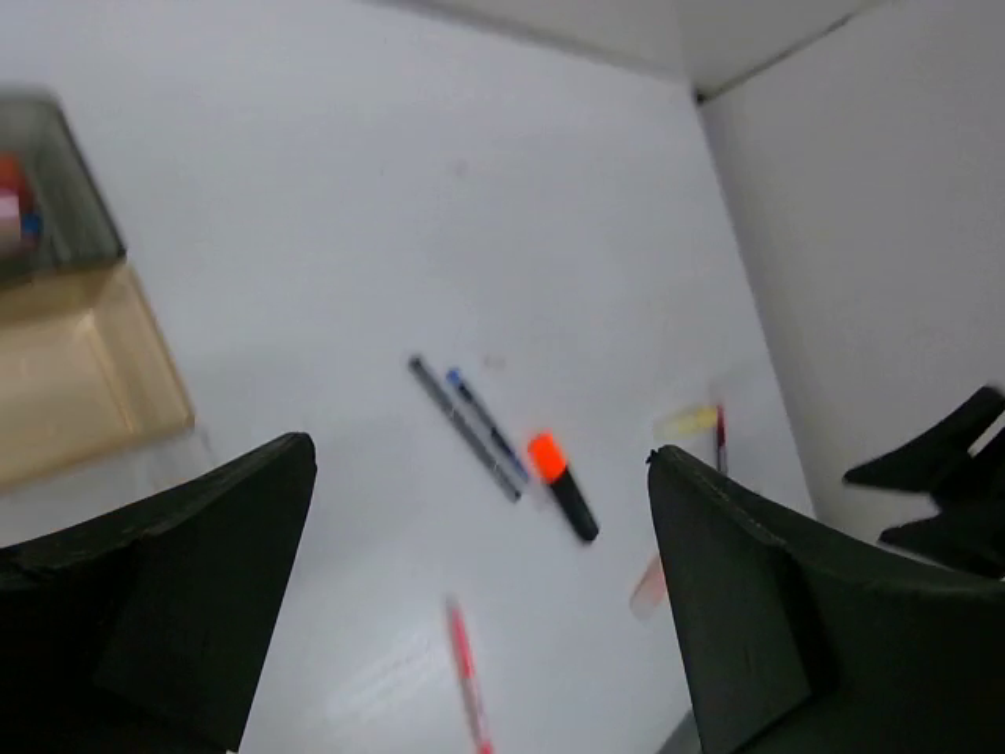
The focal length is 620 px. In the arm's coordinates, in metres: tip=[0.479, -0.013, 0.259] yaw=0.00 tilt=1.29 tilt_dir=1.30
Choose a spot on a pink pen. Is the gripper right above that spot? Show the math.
Pink pen: pixel (459, 635)
Going straight down, the gripper lands at: (182, 514)
Error right in the image ≈ 0.193 m
Error up in the image ≈ -0.068 m
Image right, in the arm's axes = (cos(yaw), sin(yaw)) = (cos(0.00), sin(0.00)) = (1.000, 0.000)
Image up, in the arm's axes = (-sin(yaw), cos(yaw)) = (0.000, 1.000)
Move = error right * image right + error up * image up = 0.193 * (1.000, 0.000) + (-0.068) * (0.000, 1.000) = (0.193, -0.068) m
Goal = tip + move = (0.479, -0.013) + (0.193, -0.068) = (0.672, -0.081) m
Distance to move = sqrt(0.193^2 + (-0.068)^2) = 0.205 m
Lined up (within 0.02 m)? 0.205 >= 0.02, so no
